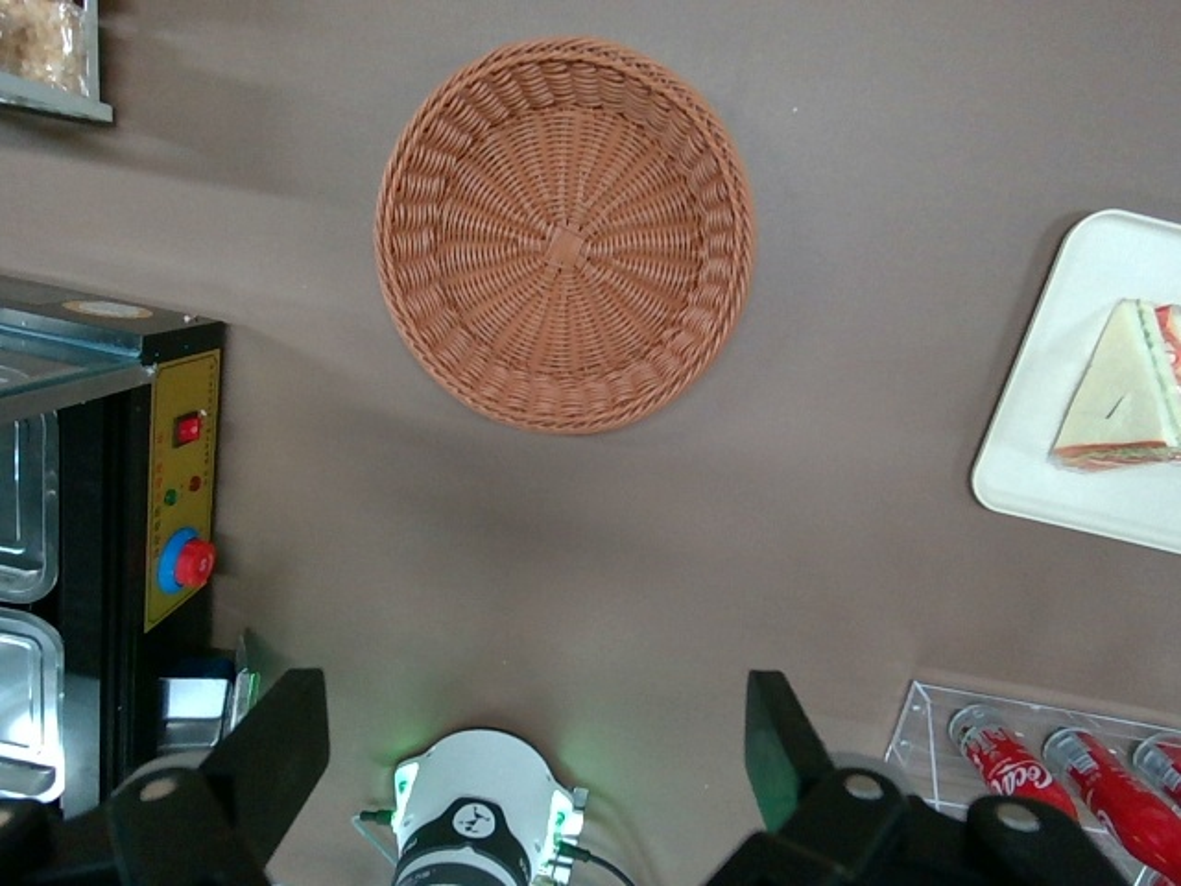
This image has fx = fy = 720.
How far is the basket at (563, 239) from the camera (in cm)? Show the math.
Physical size ≈ 29.0 cm
Edge pixels: (428, 99), (701, 372)
Size in the image = sqrt((701 - 428)^2 + (372 - 99)^2) = 386 px
Depth = focal length * physical size / size in the image = 720 * 29.0 / 386 = 54.1 cm
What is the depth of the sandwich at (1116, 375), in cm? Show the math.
Physical size ≈ 13.3 cm
Edge pixels: (1116, 307), (1116, 466)
Size in the image = 466 - 307 = 159 px
Depth = focal length * physical size / size in the image = 720 * 13.3 / 159 = 60.2 cm
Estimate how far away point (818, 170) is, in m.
0.580
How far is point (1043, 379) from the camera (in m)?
0.615
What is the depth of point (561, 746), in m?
0.736
